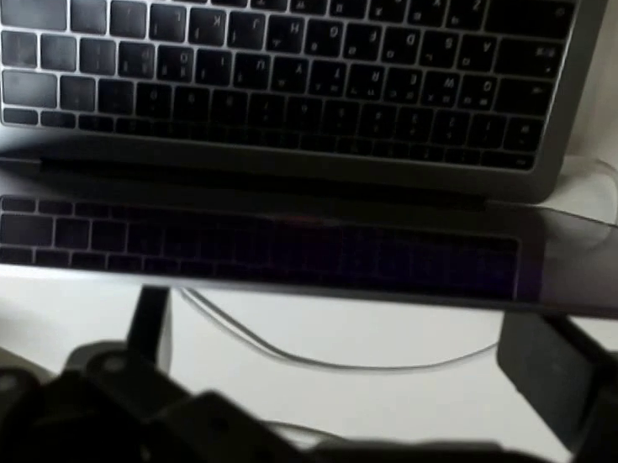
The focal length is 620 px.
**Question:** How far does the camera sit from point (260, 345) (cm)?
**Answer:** 36.7 cm

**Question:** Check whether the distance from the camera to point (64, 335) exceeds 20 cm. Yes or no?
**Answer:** yes

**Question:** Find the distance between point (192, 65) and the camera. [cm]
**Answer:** 30.2 cm

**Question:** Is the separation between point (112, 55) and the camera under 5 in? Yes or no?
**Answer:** no

